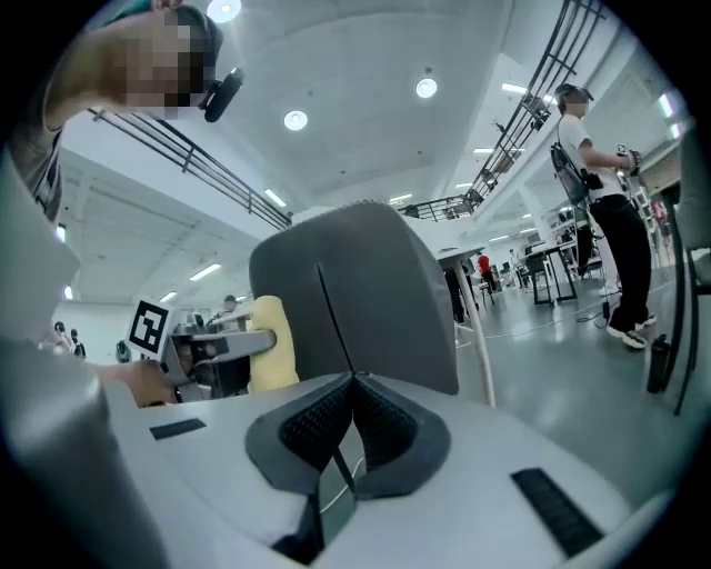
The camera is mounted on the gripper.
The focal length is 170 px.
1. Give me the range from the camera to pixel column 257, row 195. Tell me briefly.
Pixel column 257, row 195 appears at a camera distance of 3433 millimeters.
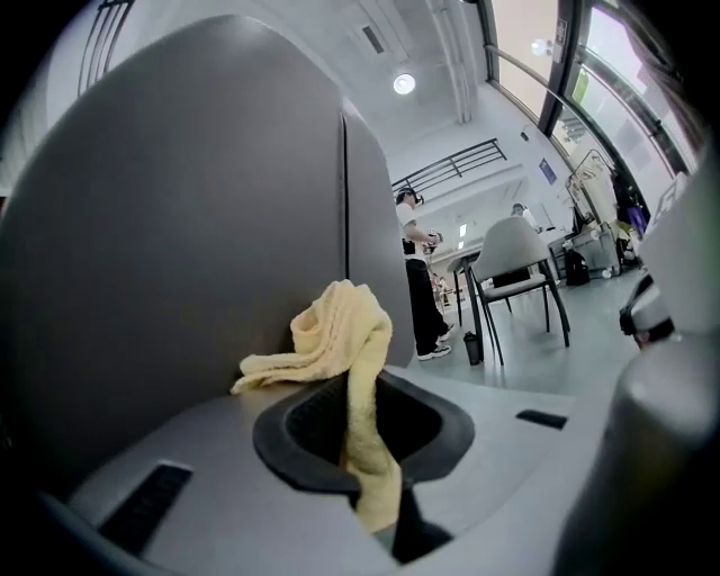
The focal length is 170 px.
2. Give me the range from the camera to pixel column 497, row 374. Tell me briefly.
Pixel column 497, row 374 appears at a camera distance of 779 millimeters.
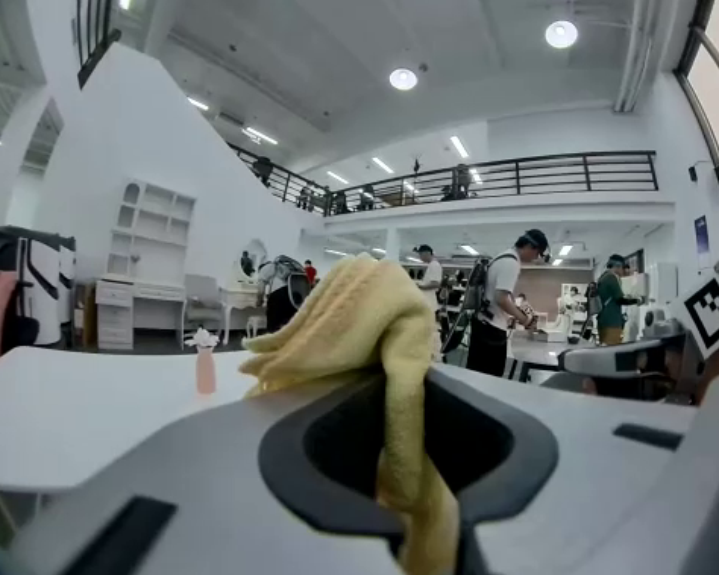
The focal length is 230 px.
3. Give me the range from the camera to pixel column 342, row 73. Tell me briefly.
Pixel column 342, row 73 appears at a camera distance of 4485 millimeters.
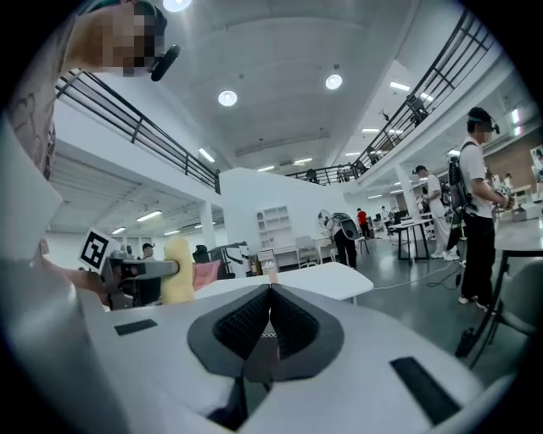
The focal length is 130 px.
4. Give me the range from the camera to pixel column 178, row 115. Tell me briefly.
Pixel column 178, row 115 appears at a camera distance of 2886 millimeters.
